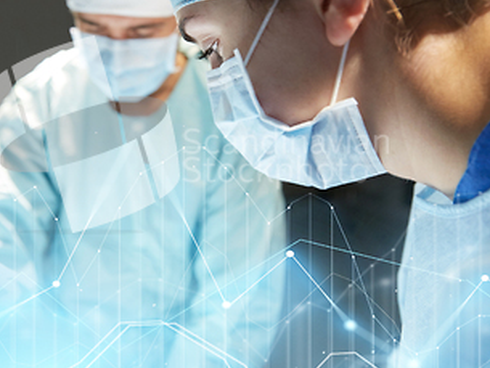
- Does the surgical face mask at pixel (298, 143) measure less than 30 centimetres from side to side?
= Yes.
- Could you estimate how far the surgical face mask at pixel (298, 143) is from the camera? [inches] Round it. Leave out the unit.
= 22
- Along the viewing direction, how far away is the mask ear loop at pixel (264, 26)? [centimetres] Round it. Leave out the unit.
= 54
